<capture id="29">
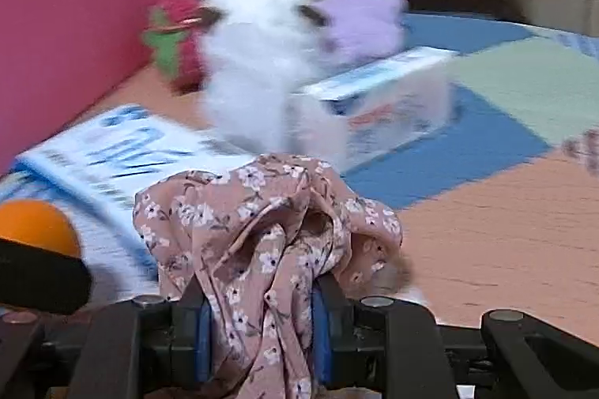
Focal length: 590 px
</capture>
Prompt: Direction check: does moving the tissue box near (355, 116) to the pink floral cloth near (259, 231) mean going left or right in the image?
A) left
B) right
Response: A)

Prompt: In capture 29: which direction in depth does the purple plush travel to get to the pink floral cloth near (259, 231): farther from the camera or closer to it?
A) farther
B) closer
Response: B)

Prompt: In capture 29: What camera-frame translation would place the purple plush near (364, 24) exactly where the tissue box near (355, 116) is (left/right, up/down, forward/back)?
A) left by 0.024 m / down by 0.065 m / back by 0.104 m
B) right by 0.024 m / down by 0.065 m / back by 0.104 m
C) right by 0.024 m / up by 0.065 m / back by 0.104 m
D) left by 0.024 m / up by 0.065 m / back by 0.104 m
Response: A)

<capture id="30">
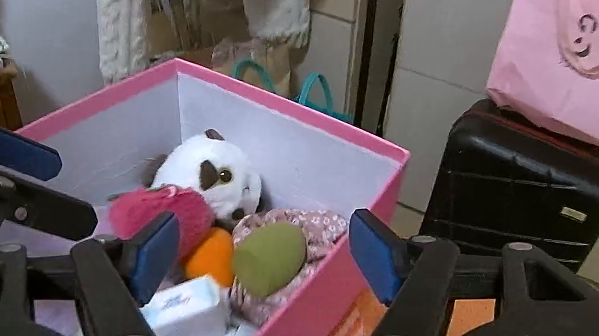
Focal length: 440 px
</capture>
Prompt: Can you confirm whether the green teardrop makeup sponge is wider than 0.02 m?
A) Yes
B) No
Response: A)

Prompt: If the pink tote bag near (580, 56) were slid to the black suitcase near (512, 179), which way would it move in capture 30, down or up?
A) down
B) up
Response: A)

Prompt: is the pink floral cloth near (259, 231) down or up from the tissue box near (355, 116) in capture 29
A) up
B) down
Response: B)

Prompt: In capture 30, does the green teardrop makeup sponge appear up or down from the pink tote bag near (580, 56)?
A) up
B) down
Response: B)

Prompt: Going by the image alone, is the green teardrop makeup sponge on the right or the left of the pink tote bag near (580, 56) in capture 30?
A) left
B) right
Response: A)

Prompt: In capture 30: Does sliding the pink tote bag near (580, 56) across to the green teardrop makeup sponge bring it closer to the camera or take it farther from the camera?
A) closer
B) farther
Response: A)

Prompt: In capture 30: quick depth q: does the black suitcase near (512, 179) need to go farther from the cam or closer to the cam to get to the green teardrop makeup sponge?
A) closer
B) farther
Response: A)

